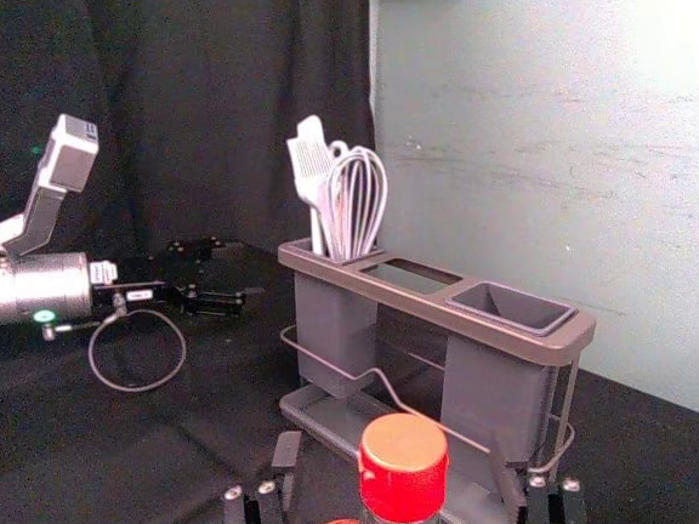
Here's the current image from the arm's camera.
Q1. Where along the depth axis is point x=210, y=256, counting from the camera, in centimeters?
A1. 50.4cm.

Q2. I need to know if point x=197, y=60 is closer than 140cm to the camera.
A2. Yes.

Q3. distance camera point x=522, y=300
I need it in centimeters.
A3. 29.9cm.

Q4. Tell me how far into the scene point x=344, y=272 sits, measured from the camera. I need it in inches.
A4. 13.3in.

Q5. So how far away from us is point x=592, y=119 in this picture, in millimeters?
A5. 711mm.

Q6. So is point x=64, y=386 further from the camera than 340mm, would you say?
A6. Yes.

